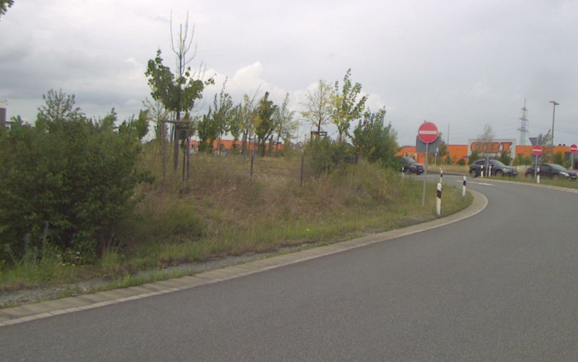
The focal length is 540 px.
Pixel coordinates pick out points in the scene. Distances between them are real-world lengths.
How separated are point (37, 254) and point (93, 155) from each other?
1.81 metres

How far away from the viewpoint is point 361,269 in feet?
28.6

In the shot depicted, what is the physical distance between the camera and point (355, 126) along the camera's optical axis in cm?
3759

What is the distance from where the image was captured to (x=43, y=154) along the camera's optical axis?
9169 mm

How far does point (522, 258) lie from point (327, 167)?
1244 centimetres

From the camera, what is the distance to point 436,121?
20.1m

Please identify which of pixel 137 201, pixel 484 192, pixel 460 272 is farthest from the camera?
pixel 484 192

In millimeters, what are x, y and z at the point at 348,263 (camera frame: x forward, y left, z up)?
(9188, -1002, -1347)

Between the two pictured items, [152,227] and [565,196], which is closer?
[152,227]

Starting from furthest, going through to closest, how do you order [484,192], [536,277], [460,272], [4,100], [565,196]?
[4,100]
[484,192]
[565,196]
[460,272]
[536,277]

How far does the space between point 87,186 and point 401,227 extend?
329 inches

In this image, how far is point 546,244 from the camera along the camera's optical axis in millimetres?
11503

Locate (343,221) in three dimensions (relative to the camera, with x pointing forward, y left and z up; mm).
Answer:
(16314, -1620, -1181)

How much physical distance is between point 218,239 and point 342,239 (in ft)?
9.32

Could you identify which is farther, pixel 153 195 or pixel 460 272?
pixel 153 195

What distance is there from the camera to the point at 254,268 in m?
8.84

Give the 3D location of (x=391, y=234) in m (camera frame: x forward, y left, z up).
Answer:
(13.25, -2.49, -1.24)

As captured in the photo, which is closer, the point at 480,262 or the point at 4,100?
the point at 480,262

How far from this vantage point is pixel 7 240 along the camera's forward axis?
29.0 feet

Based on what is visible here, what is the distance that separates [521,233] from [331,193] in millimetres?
8165

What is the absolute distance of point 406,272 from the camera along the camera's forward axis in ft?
27.9

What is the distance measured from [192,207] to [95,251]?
176 inches

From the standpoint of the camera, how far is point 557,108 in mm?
51507
